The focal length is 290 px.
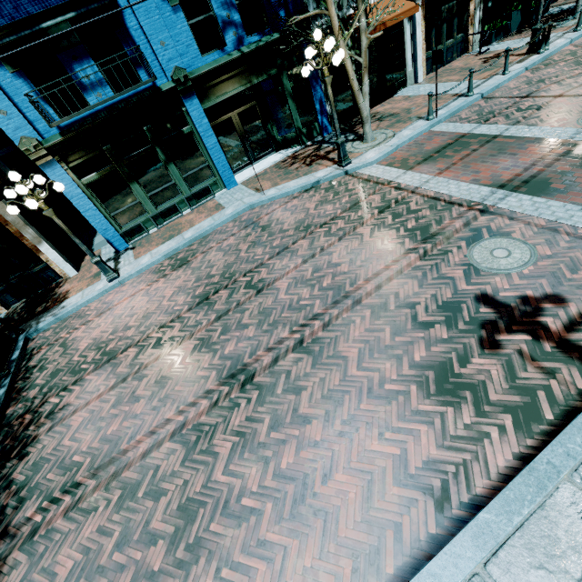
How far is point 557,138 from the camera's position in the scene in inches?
288

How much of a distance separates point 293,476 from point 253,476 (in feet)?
1.91

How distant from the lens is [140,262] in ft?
32.7

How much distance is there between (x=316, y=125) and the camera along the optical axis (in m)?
12.9

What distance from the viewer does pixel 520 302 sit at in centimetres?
455

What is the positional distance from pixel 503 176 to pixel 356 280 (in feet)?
14.9

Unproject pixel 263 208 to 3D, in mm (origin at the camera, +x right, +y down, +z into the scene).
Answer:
(-964, -2861, 10117)

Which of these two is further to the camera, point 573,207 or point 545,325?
point 573,207

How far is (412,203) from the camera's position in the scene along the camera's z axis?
7406mm

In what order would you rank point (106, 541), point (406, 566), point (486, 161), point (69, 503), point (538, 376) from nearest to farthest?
1. point (406, 566)
2. point (538, 376)
3. point (106, 541)
4. point (69, 503)
5. point (486, 161)

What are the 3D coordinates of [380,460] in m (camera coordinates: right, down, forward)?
(1.13, 2.13, 3.66)

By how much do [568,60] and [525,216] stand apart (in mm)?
9938

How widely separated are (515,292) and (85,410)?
8.31 meters

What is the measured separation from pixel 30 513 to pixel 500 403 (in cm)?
731

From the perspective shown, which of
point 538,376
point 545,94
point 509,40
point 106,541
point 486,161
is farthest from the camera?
point 509,40

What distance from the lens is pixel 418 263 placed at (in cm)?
585

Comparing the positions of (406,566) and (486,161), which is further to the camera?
(486,161)

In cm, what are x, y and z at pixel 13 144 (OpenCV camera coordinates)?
(-1279, -676, 1340)

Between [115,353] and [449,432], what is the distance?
280 inches

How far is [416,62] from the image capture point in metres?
13.8

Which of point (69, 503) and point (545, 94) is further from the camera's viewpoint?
point (545, 94)

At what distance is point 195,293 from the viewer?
25.4 feet

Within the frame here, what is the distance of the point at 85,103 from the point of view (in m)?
9.22
